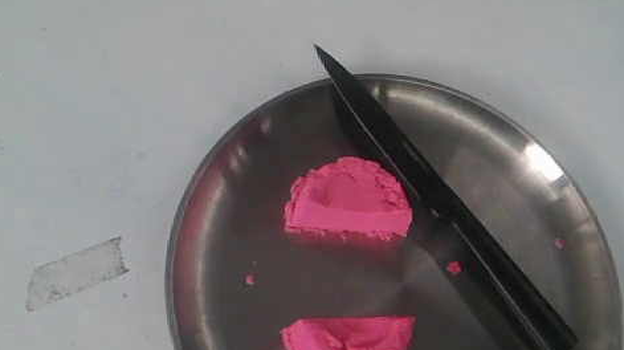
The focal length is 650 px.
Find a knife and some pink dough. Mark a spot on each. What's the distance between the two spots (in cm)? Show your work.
Knife: pixel (505, 287), depth ~ 38.1 cm
Pink dough: pixel (363, 340), depth ~ 33.1 cm
Gap in the image plane ~ 8.7 cm
Depth gap = 38.1 - 33.1 = 5.0 cm
Total distance = sqrt(gap in the image plane**2 + depth gap**2) = sqrt(8.7**2 + 5.0**2) = 10.0 cm
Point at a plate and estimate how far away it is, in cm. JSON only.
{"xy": [231, 244], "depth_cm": 35.8}
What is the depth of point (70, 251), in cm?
34.0
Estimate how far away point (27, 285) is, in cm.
32.9
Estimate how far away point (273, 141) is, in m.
0.383
